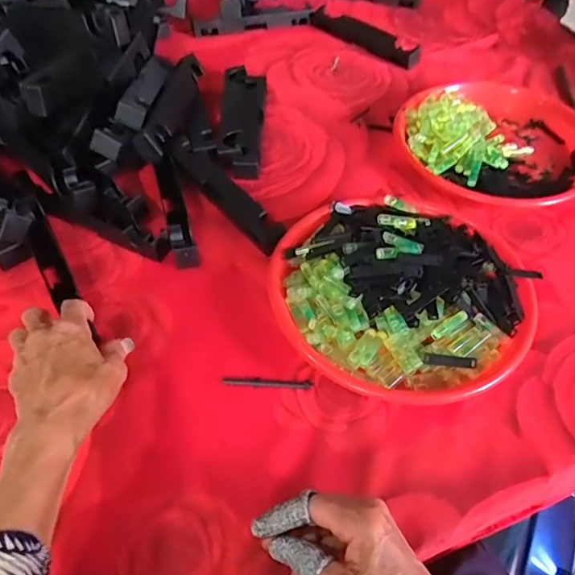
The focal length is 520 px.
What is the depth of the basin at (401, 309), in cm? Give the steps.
Edge pixels: (269, 297), (536, 297)
Physical span: about 25.4 cm
Apparent span = 536 - 269 = 267 px
Depth = focal length * physical span / apparent span = 520 * 25.4 / 267 = 49.5 cm
